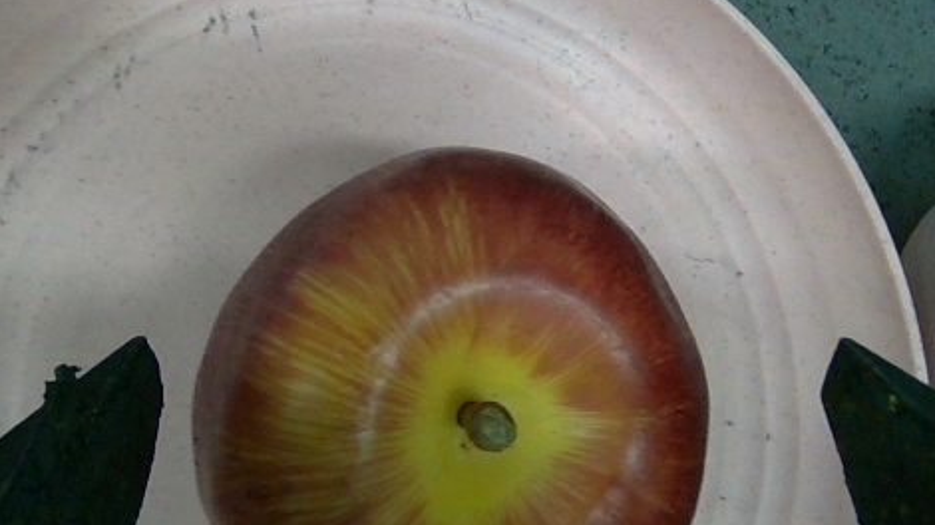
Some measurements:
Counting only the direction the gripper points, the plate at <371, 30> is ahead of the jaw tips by 9.8 centimeters.
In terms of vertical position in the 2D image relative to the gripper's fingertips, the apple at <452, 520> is further down.
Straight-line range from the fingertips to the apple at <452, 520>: 2.0 centimeters.
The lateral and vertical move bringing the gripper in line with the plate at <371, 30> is 1.9 centimeters left and 1.5 centimeters up.
